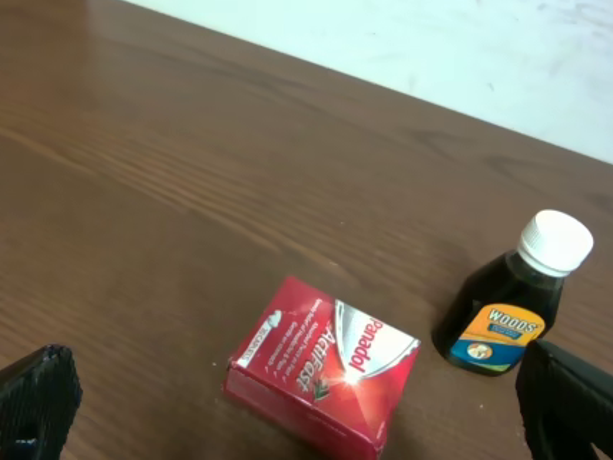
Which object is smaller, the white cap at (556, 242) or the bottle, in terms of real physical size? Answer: The white cap.
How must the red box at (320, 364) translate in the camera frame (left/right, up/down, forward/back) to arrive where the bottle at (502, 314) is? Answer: 4.1 inches to the right, 0.8 inches up and 0.7 inches forward.
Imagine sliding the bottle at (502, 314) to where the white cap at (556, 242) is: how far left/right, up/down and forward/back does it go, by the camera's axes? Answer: 0.6 inches to the right, 1.7 inches up and 1.1 inches back.
